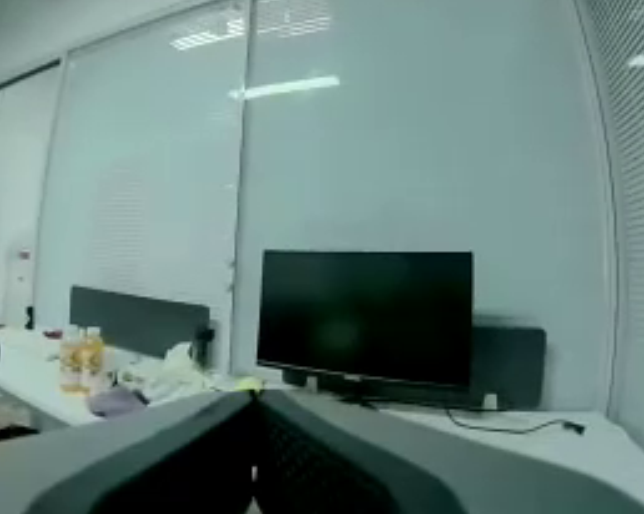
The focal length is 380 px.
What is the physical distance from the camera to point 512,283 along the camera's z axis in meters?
1.059

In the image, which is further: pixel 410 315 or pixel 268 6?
pixel 268 6

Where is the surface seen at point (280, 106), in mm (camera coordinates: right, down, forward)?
(-140, -539, 1273)

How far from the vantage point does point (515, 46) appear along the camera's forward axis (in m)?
1.049

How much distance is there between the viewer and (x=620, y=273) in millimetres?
944

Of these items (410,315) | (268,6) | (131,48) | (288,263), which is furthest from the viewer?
(131,48)

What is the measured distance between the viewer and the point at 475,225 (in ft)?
3.585

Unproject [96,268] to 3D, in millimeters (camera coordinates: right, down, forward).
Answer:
(-997, 67, 1500)

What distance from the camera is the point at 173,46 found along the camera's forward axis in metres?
1.417

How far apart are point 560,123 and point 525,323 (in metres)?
0.596

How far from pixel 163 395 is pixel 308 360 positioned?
0.417m

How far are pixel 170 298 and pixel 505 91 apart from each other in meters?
1.368

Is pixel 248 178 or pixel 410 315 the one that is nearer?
pixel 410 315

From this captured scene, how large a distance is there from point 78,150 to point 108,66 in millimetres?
456

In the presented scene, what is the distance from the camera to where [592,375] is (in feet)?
3.223

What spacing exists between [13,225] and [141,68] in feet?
4.013

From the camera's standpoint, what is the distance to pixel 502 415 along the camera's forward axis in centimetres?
99.0

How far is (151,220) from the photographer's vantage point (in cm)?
141.6

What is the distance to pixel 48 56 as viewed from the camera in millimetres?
1683

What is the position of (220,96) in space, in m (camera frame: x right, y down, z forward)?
(-0.383, -0.622, 1.336)

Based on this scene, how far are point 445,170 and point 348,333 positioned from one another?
0.562 metres

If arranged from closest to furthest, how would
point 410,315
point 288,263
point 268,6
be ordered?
point 410,315, point 288,263, point 268,6

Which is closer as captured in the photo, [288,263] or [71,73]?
[288,263]
